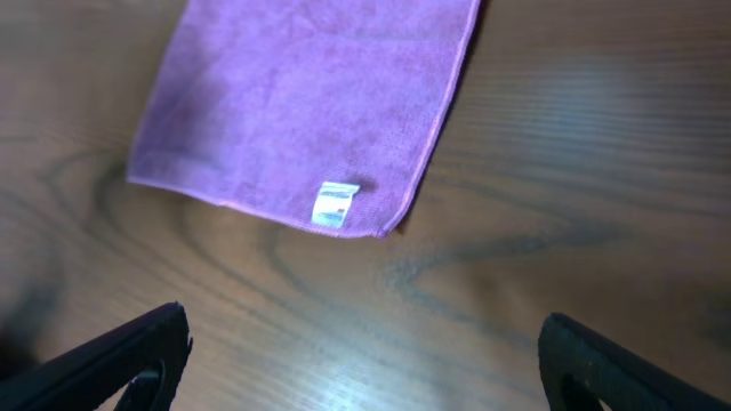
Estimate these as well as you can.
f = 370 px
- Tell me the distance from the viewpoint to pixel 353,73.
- Approximately 25.5 cm
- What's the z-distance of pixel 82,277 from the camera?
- Approximately 30.8 cm
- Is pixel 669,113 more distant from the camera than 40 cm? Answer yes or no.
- No
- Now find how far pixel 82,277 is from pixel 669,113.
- Approximately 41.8 cm
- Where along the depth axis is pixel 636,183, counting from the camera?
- Approximately 17.2 cm
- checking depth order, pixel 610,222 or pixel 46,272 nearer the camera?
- Pixel 610,222
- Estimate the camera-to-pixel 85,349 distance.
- Approximately 6.7 cm
